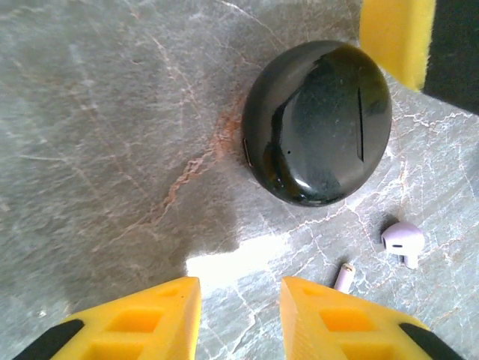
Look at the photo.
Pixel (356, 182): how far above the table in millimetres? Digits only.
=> 19
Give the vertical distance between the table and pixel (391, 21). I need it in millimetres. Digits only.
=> 25
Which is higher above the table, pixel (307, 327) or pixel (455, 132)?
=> pixel (307, 327)
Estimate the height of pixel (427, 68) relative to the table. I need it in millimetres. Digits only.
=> 37
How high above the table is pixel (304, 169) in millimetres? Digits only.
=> 18
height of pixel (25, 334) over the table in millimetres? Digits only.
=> 0
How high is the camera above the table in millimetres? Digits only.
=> 85
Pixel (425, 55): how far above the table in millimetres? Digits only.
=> 36
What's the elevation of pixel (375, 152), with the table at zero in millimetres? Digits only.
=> 19
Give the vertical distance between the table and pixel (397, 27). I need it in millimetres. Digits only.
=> 28
